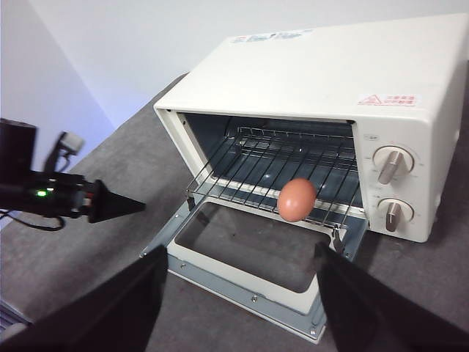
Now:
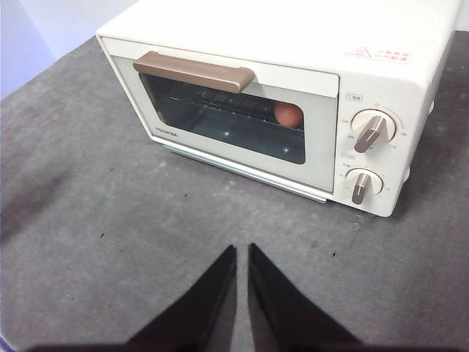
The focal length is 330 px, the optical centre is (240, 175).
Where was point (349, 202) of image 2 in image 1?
[384, 231]
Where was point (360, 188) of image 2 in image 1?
[392, 216]
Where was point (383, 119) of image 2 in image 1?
[400, 153]
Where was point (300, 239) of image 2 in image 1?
hidden
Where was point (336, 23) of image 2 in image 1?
[350, 77]
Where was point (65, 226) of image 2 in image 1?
hidden
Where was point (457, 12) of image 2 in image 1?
[458, 54]
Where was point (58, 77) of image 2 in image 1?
[119, 142]
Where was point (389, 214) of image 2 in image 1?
[425, 239]
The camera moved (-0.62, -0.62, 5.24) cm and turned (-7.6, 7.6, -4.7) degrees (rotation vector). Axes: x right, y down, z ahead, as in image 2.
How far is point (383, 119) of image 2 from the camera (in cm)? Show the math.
Same point in image 1: (400, 153)
Lens distortion: small
Corrected for the turn = (400, 153) rotated by (7.6, -7.6, 4.7) degrees = (354, 122)
Disparity in x = 354 - 383 = -29 px
Pixels from centre = 354 - 240 = 114 px
Depth = (focal length × move right - pixels from centre × move ahead) / disparity = (330 × (-0.62) - 114 × 5.24) / (-29) = (-204.6 - 597.36) / (-29) = -801.96 / (-29) = 27.7 cm
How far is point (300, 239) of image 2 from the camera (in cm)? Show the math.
Same point in image 1: hidden, so can't triangulate
Estimated depth ≈ 39.4 cm
